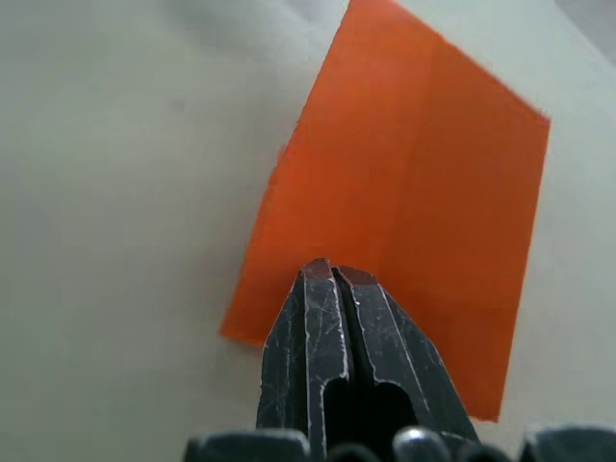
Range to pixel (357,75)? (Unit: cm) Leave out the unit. 12.0
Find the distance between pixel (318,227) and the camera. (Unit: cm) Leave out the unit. 10.7
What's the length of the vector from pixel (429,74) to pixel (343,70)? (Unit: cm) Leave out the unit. 3.5
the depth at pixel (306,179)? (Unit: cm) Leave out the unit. 11.0
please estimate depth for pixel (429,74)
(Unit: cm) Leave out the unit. 13.2
